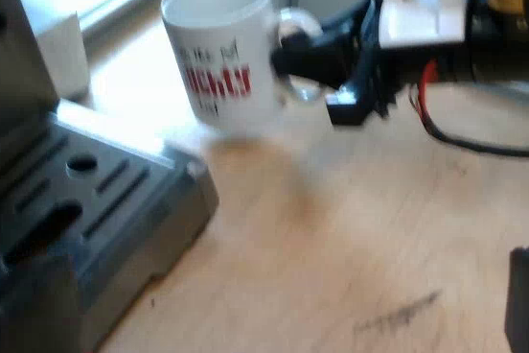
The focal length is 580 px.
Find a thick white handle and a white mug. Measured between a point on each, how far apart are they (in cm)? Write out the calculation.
Thick white handle: at (294, 19), depth ≈ 40.8 cm
White mug: at (224, 26), depth ≈ 38.4 cm
Offset across the image ≈ 4.8 cm
Depth offset = 40.8 - 38.4 = 2.4 cm
Total distance = √(offset across the image² + depth offset²) = √(4.8² + 2.4²) = 5.4 cm
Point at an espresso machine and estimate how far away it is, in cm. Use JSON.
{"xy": [88, 208], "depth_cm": 35.2}
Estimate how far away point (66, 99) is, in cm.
50.4
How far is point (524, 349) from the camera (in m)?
0.115
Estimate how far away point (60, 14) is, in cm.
46.7
